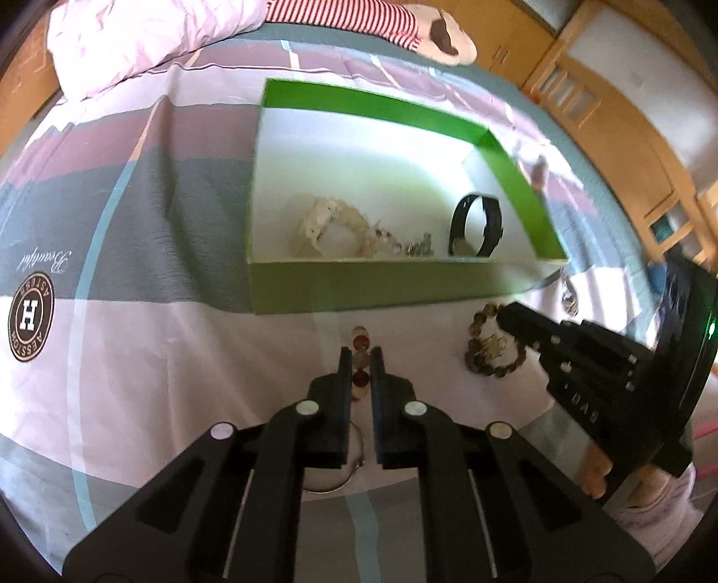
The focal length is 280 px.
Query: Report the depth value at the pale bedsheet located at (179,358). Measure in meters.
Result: 0.146
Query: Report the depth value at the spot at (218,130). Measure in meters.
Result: 0.241
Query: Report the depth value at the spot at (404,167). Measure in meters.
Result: 0.297
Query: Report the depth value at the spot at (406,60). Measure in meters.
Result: 0.563
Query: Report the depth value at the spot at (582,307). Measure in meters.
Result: 0.311
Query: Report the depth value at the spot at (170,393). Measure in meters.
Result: 0.134
